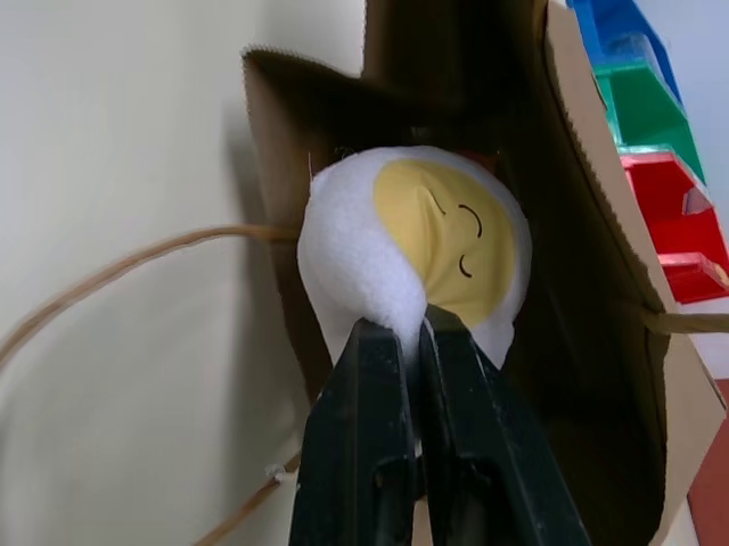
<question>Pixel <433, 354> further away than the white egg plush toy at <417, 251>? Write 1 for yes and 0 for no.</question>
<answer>0</answer>
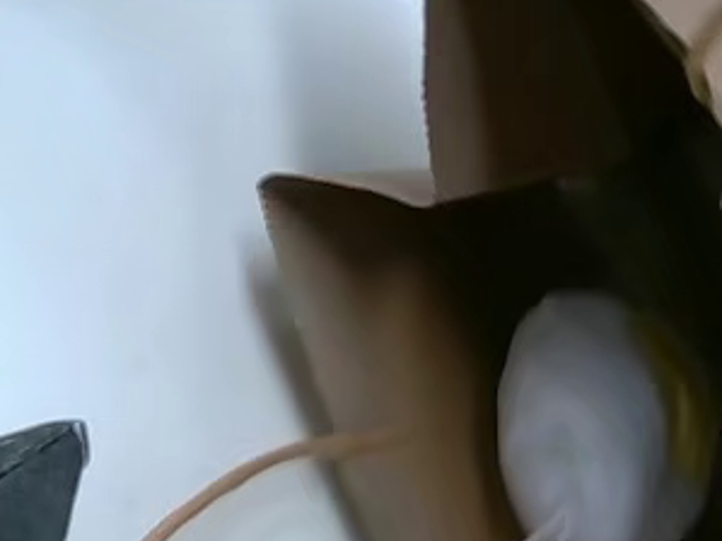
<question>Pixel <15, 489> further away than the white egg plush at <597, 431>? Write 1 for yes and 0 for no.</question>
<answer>0</answer>
